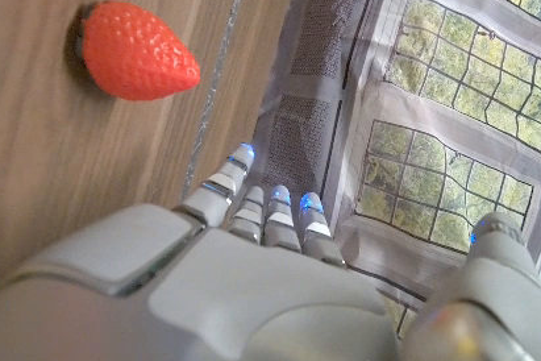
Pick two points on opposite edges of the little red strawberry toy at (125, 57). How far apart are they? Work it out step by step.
True size ~ 4.2 cm
Edge pixels: (95, 84), (165, 23)
Size in the image = sqrt((165 - 95)**2 + (84 - 23)**2) = 93 px
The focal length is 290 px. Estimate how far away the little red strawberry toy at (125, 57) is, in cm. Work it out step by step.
Distance from the camera = focal length * true size / size in the image = 290 * 4.2 / 93 = 13.1 cm
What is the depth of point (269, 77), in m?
0.565
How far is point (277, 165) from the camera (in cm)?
56.0
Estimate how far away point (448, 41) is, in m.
0.528
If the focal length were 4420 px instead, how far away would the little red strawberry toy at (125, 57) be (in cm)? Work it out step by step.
Distance from the camera = focal length * true size / size in the image = 4420 * 4.2 / 93 = 199.6 cm
